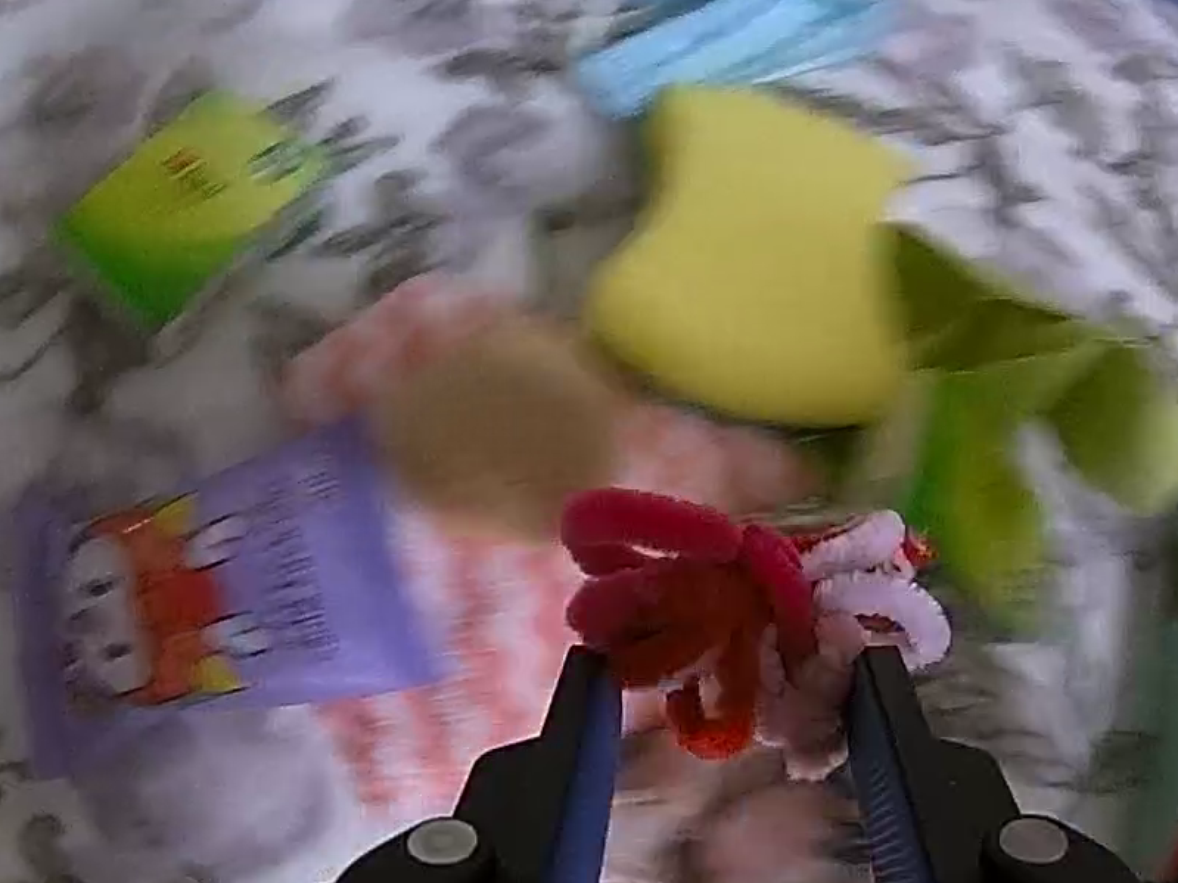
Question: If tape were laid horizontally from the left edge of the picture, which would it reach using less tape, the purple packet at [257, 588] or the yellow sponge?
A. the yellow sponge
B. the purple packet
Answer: B.

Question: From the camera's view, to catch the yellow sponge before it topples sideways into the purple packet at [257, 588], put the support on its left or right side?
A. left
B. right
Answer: A.

